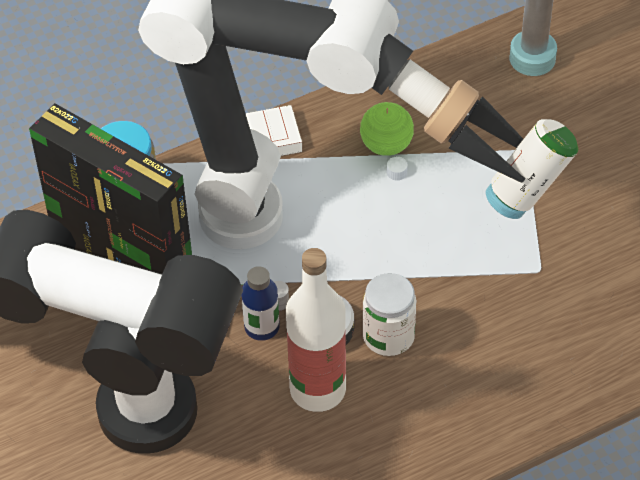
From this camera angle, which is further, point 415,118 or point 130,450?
point 415,118

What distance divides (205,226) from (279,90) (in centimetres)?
120.0

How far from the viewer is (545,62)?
2.857m

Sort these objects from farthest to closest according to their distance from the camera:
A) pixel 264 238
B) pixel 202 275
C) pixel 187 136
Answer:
pixel 187 136 > pixel 264 238 > pixel 202 275

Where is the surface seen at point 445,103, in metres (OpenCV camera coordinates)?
(0.158, -0.172, 2.387)

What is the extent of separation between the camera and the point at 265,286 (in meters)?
2.522

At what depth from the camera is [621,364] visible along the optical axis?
8.444ft

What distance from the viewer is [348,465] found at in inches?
97.93

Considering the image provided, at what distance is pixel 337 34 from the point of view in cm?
236.9

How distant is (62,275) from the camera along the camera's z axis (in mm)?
2384

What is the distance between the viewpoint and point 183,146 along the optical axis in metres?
2.811

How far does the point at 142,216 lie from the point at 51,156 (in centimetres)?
15.1

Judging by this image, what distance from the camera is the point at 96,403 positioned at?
2.512 metres

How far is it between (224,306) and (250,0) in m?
0.395

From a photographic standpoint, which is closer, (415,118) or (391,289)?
(391,289)

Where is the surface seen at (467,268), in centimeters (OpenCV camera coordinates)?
(20.8, 4.0, 266.9)

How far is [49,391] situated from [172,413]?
18.5 centimetres
